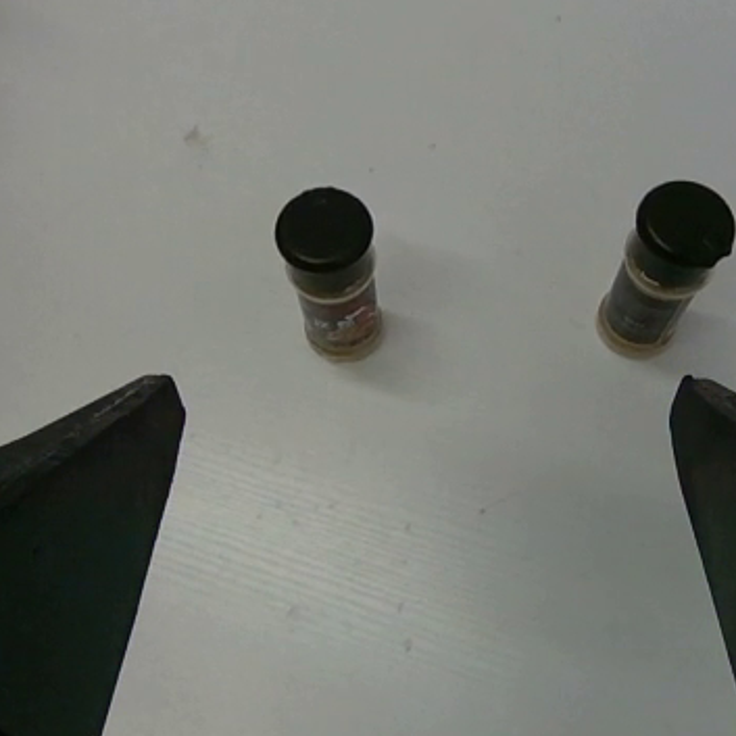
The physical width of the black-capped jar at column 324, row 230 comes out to 3.5 cm.
